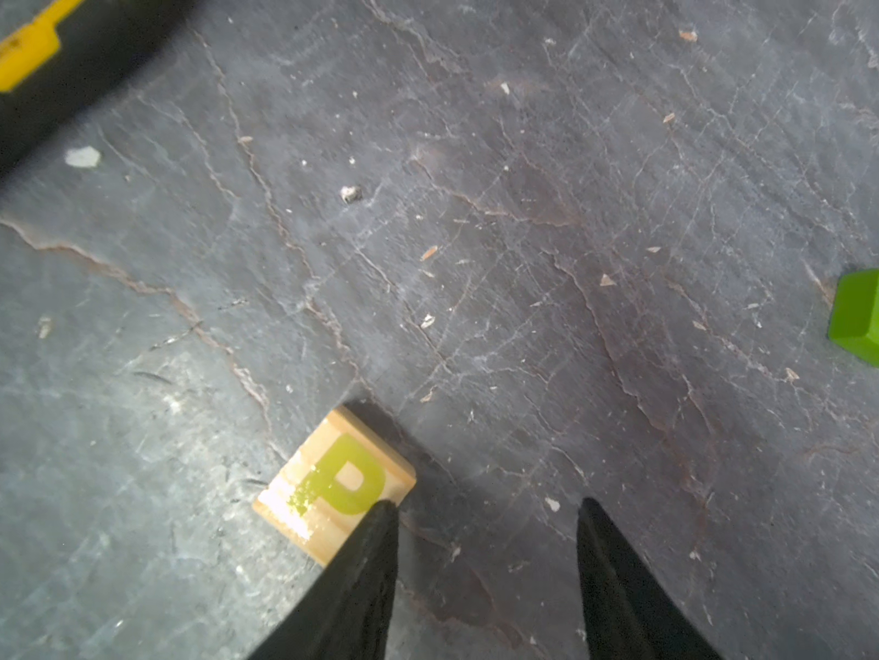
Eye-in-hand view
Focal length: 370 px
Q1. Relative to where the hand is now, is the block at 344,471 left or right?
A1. The block at 344,471? left.

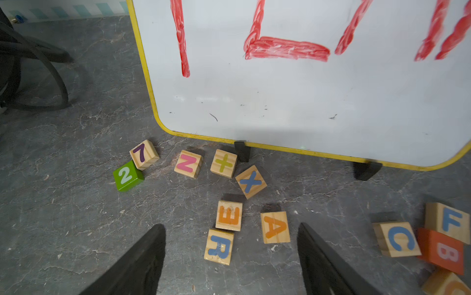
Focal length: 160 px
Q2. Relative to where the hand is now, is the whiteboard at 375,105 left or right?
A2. The whiteboard at 375,105? right.

